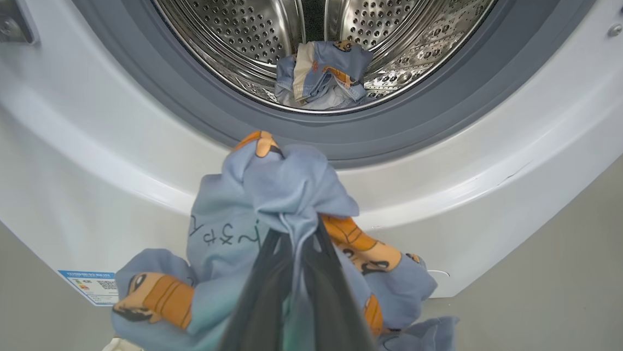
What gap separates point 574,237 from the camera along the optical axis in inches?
24.69

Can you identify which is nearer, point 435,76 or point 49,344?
point 435,76

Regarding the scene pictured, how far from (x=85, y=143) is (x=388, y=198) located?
0.887 feet

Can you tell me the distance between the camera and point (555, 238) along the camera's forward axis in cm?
61.7

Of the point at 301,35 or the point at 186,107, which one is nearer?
the point at 186,107

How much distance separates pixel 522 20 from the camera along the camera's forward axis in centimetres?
19.3

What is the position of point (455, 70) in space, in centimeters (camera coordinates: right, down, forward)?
(12.8, -9.4, 24.0)

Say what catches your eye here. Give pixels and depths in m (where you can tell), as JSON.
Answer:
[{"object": "steel perforated drum", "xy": [240, 23]}, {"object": "blue label", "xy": [89, 286], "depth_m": 0.321}]

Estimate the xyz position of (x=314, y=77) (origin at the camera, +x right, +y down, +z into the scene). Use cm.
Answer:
(0.4, -12.6, 34.6)

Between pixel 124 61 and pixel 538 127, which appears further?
pixel 538 127

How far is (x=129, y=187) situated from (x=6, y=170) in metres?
0.088

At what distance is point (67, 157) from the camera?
0.189 meters

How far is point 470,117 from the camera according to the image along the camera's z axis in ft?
0.745

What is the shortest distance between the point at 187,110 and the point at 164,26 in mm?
80

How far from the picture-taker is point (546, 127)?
0.235 metres

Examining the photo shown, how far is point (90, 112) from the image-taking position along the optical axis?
0.185 meters

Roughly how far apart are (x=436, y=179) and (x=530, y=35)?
13.8cm

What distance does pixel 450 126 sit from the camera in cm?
23.3
